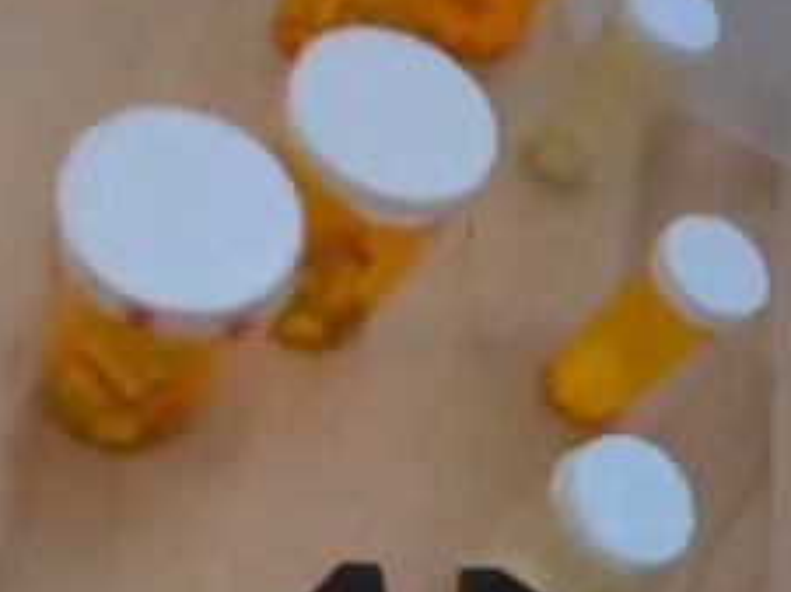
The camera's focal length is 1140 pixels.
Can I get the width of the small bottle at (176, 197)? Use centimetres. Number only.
4.0

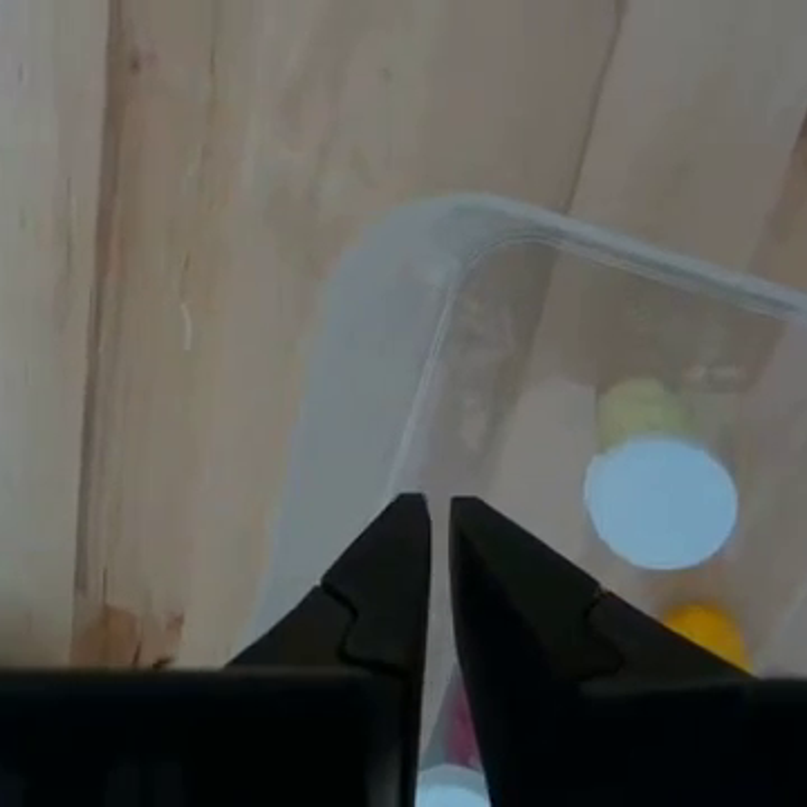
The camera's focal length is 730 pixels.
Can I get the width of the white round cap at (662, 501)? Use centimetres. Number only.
2.8

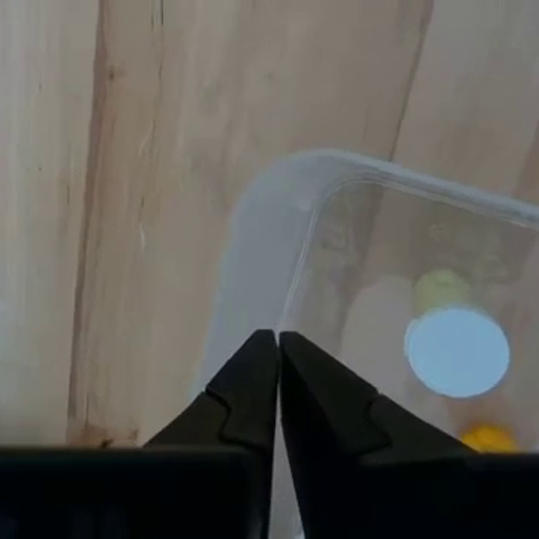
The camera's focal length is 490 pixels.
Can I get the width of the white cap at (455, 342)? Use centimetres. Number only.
2.7

